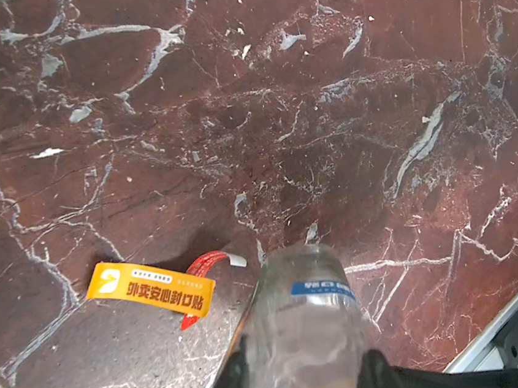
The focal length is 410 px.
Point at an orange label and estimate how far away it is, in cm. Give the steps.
Location: (144, 284)
Opposite edges: (93, 278), (210, 297)
Apparent span = √((210 − 93)² + (297 − 278)²) = 119 px
True span ≈ 7.0 cm
Depth = focal length × true span / apparent span = 410 × 7.0 / 119 = 24.1 cm
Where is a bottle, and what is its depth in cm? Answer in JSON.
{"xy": [316, 341], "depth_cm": 9.6}
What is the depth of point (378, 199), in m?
0.355
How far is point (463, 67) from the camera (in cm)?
41.7
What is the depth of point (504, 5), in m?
0.455
